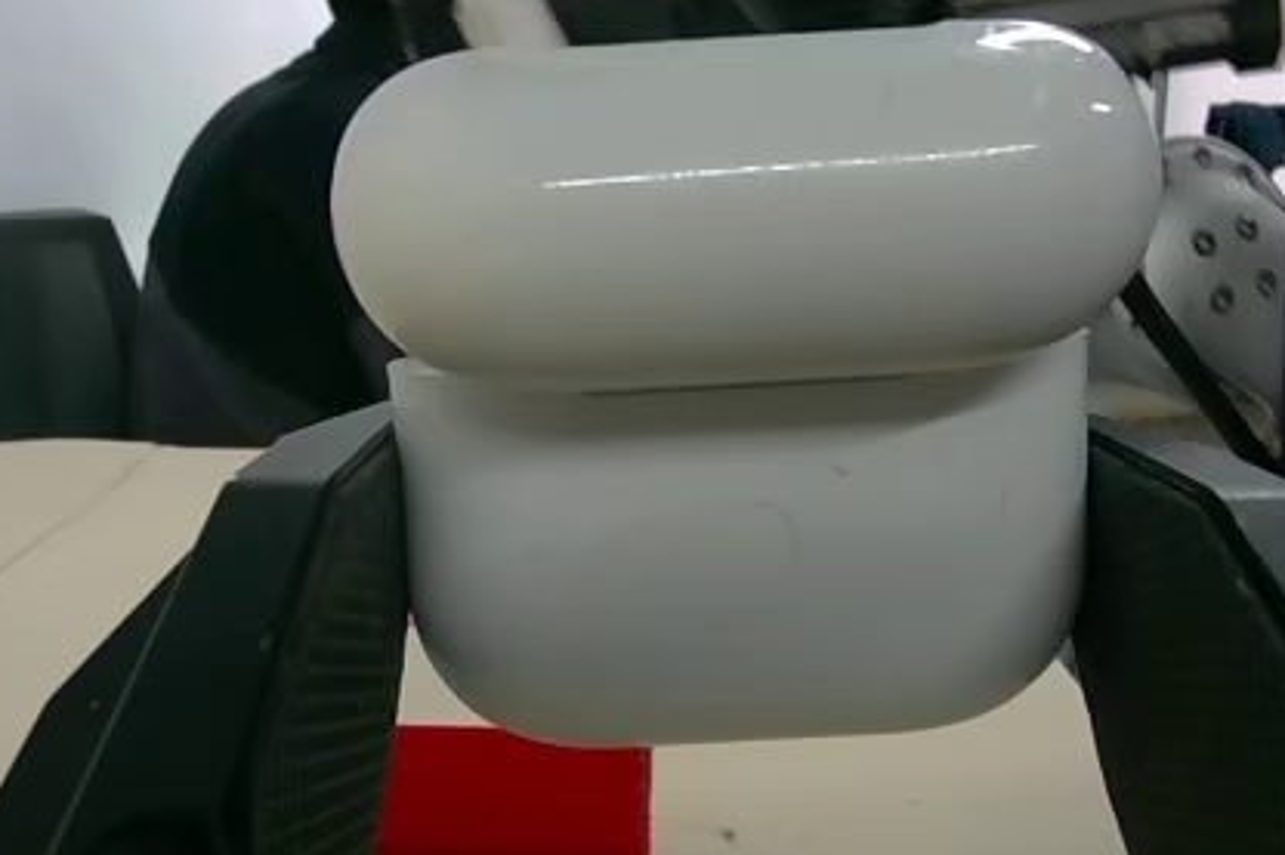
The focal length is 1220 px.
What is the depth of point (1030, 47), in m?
0.078
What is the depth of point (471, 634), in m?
0.086
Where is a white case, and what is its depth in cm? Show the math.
Pixel: (736, 418)
Opposite edges: (738, 41), (778, 734)
Size in the image = sqrt((778 - 738)^2 + (734 - 41)^2) = 694 px
Actual size ≈ 4.8 cm
Depth = focal length * actual size / size in the image = 1220 * 4.8 / 694 = 8.4 cm
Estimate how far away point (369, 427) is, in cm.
9.1
